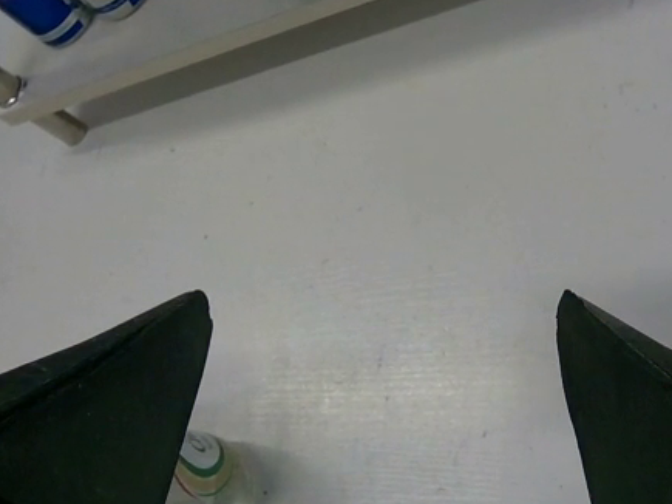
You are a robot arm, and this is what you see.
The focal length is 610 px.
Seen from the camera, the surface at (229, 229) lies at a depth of 44.8 cm.
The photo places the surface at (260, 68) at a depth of 49.3 cm.
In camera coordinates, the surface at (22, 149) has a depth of 59.9 cm.
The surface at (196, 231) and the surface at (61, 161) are 18.7 cm apart.
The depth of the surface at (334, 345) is 37.7 cm.
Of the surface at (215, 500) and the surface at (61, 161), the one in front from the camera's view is the surface at (215, 500).
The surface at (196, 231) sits 46.2 cm from the camera.
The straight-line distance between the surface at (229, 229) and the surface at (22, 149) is 27.7 cm.
